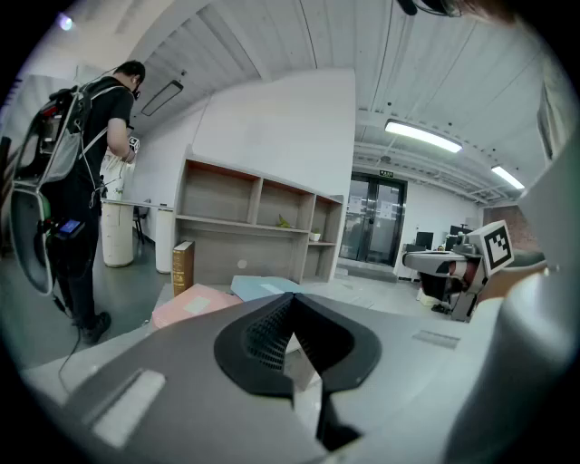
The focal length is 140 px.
The point at column 364, row 110 and the blue folder at column 264, row 286: which one is nearer to the camera?
Answer: the blue folder at column 264, row 286
From the camera's point of view, how much farther is the point at column 338, row 285 than the point at column 264, row 184? Answer in centimetres.
Answer: 21.2 centimeters
Need depth of the book at column 182, row 265 from the camera. Answer in centimetres.
Answer: 40.0 centimeters
What is the Euclidean distance between the pink folder at column 196, row 304 and the blue folder at column 264, row 286? Answer in centimetres.
Answer: 25.0 centimeters
So which is further, the pink folder at column 196, row 304 or the point at column 343, row 113?
Answer: the point at column 343, row 113
Depth estimate for the point at column 378, row 247, please. Answer in centimetres.
Answer: 337.2 centimeters
For this image, is the camera closer to the point at column 355, row 168 or not, when compared with the point at column 246, row 118?
Answer: no
how far is the book at column 182, row 265 from the point at column 364, row 110 in real life
Answer in centimetres.
Answer: 268.6 centimeters
